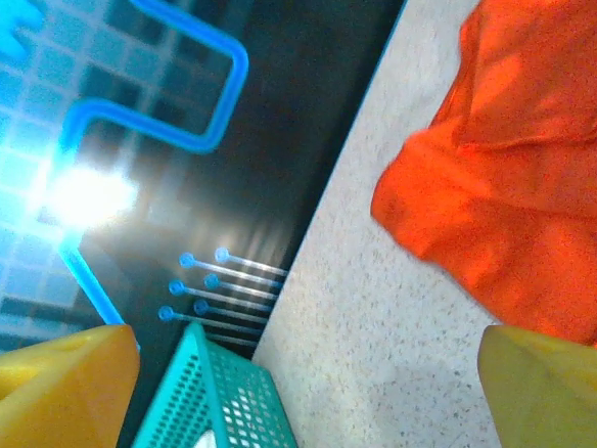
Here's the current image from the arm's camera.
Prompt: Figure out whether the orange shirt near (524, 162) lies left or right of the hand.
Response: Right.

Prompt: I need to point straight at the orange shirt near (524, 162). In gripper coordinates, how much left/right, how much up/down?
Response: Right: 15.1 centimeters, then down: 2.7 centimeters.

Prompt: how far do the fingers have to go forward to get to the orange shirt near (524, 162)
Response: Around 19.2 centimeters.

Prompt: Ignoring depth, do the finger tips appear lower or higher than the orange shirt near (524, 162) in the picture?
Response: Lower.

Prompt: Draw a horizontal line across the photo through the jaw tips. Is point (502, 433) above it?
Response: No.

